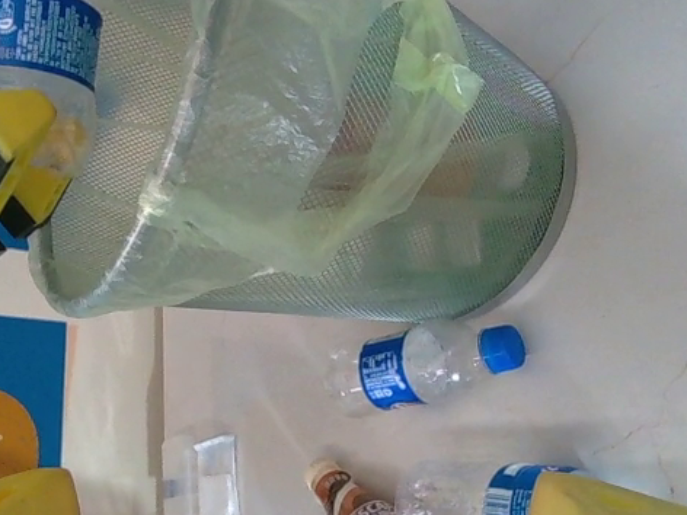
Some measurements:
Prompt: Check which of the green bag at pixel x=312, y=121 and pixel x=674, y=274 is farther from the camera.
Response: Pixel x=674, y=274.

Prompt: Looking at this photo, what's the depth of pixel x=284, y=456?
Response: 58.0 centimeters.

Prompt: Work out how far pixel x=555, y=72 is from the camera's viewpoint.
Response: 42.4 centimeters.

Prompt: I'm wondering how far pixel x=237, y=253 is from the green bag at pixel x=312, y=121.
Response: 6.4 centimeters.

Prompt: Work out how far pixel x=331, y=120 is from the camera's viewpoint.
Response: 22.1 centimeters.

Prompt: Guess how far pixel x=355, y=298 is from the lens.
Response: 33.9 centimeters.

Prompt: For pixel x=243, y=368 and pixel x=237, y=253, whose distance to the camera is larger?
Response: Pixel x=243, y=368.

